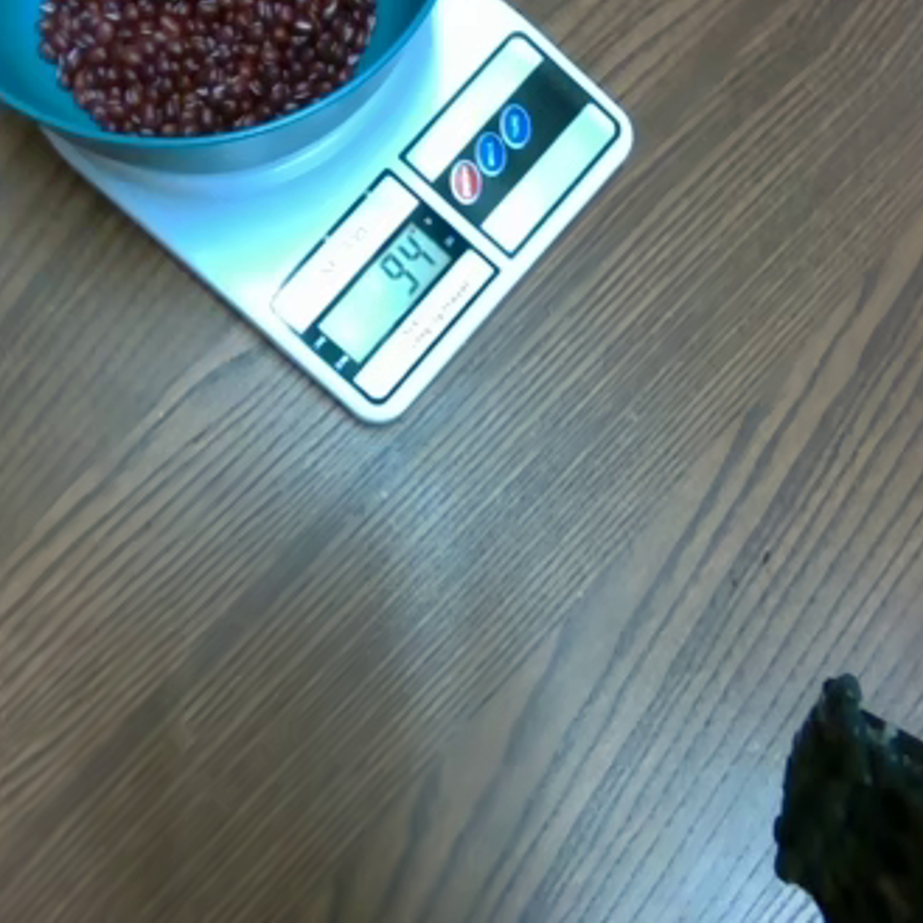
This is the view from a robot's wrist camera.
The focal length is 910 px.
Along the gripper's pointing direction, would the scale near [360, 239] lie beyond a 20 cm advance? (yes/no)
Yes
